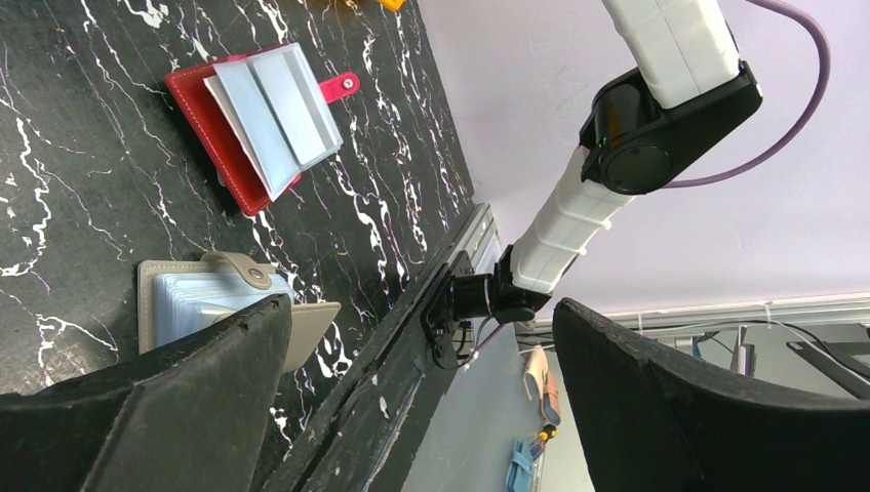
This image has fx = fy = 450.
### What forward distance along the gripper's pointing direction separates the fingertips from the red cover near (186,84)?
18.3cm forward.

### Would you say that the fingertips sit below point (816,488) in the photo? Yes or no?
No.

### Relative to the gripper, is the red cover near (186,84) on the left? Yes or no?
Yes.

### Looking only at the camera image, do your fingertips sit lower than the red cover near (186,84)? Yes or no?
Yes.

